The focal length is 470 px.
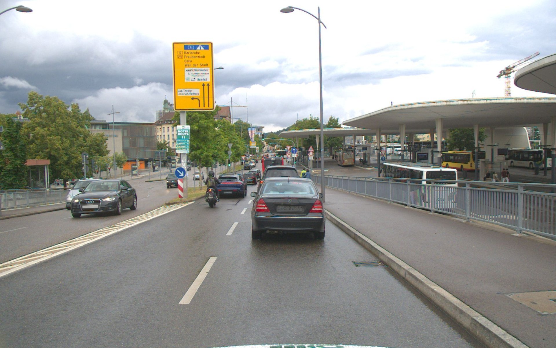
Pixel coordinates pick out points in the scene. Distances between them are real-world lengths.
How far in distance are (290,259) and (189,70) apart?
2018cm

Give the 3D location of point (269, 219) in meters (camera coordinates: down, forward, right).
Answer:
(0.98, 9.85, -0.27)

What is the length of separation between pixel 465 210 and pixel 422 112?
26.7 metres

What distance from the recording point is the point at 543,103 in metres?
34.1

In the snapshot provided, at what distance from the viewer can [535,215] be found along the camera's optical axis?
29.2 ft

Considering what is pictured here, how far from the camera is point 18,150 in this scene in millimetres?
27260

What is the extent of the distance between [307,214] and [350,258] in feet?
5.83

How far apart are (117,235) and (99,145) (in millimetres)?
54571

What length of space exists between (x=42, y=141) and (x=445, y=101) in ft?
141

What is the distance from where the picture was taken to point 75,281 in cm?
668

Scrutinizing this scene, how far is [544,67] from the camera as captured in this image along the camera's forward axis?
17348mm

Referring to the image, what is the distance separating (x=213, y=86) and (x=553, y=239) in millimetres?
21023

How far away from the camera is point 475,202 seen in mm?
11546

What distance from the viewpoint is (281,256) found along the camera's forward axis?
28.1 feet

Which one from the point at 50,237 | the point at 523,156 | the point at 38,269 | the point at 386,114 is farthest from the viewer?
the point at 523,156

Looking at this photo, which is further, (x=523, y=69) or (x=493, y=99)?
(x=493, y=99)

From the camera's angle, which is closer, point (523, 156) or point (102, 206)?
point (102, 206)

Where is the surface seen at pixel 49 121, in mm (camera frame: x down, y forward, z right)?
(-5453, 54107, -26974)

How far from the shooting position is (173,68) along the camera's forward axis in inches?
1116

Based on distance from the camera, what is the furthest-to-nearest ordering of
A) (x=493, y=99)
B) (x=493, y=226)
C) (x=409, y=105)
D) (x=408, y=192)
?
(x=409, y=105) → (x=493, y=99) → (x=408, y=192) → (x=493, y=226)

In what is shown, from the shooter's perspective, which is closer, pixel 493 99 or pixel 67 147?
pixel 493 99

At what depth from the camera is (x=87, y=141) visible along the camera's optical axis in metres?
63.2

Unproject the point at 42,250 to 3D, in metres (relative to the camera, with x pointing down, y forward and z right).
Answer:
(1.57, 9.67, -4.97)
